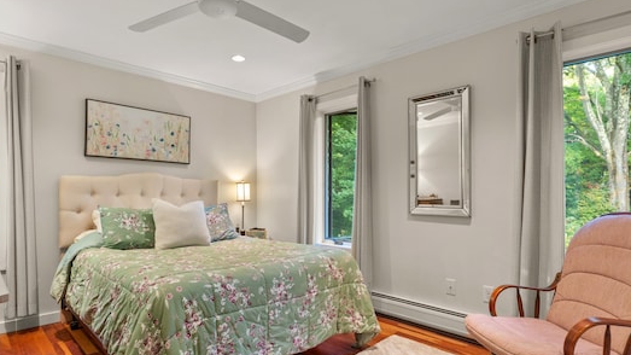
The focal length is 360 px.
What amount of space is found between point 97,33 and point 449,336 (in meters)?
3.81

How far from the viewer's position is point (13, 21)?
2.67m

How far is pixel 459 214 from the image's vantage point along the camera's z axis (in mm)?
3064

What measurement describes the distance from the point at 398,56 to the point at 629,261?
2.33 meters

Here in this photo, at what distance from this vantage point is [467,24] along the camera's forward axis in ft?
9.86

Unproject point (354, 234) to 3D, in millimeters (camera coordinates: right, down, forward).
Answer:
(373, 568, 3585)

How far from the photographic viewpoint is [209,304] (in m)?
1.80

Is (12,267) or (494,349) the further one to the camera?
(12,267)

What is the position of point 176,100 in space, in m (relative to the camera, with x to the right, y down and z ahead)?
(-1.57, -0.86, 4.05)

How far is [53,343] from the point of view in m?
2.61

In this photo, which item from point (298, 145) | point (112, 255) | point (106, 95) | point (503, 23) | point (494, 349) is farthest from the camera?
point (298, 145)

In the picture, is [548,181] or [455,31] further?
[455,31]

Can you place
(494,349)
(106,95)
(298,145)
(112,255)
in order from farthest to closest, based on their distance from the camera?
(298,145) > (106,95) > (112,255) > (494,349)

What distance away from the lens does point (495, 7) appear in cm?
276

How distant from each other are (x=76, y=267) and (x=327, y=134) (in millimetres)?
2824

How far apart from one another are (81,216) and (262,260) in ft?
6.58

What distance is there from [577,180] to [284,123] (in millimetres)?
2991

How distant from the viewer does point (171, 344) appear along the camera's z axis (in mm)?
1610

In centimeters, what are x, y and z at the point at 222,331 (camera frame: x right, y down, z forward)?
(-49, 81, 185)

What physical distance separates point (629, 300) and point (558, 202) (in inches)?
29.9

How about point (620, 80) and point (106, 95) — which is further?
point (106, 95)

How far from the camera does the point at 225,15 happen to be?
2086 mm

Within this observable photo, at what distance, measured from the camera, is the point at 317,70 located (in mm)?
3978
